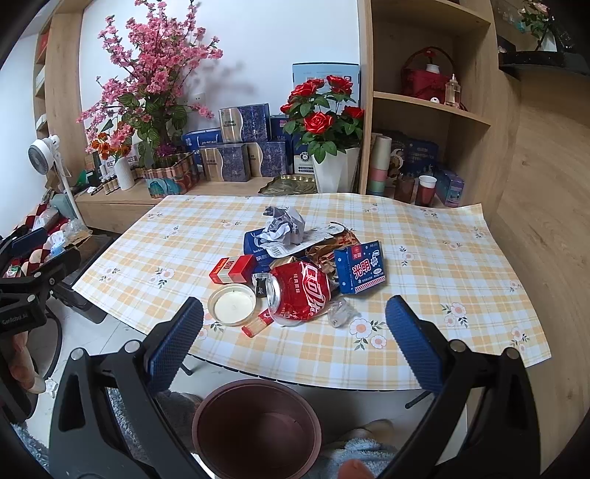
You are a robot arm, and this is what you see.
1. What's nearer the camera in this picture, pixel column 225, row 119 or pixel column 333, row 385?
pixel column 333, row 385
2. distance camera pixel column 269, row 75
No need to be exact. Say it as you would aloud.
eighty-four centimetres
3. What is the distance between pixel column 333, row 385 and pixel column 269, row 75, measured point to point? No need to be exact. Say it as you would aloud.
one hundred twelve centimetres
